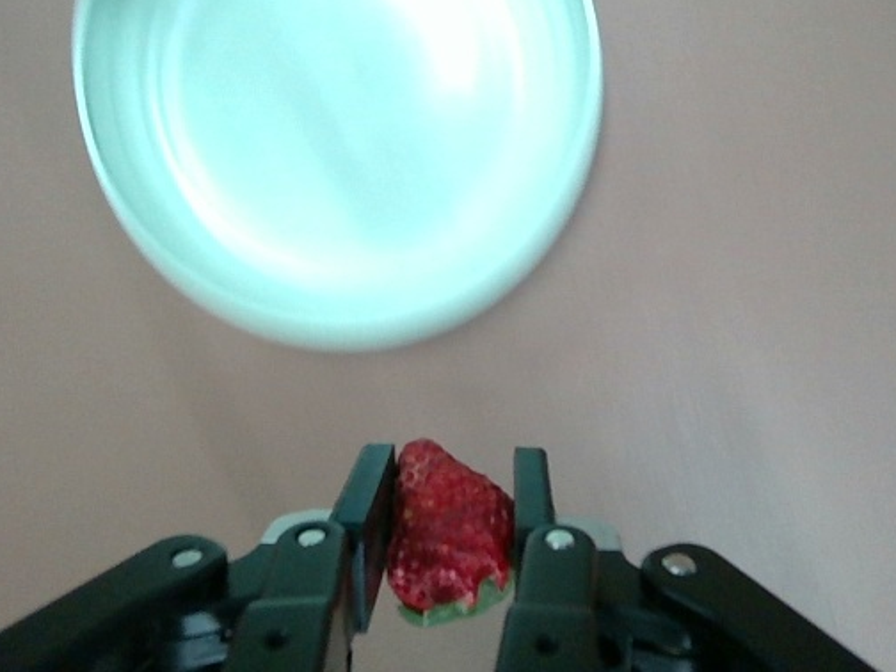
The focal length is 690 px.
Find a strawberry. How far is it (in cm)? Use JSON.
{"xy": [447, 528], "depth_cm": 14.1}
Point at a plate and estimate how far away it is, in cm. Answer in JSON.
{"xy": [335, 77], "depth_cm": 27.6}
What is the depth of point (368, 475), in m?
0.146
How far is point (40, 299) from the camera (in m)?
0.298
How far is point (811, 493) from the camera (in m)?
0.291
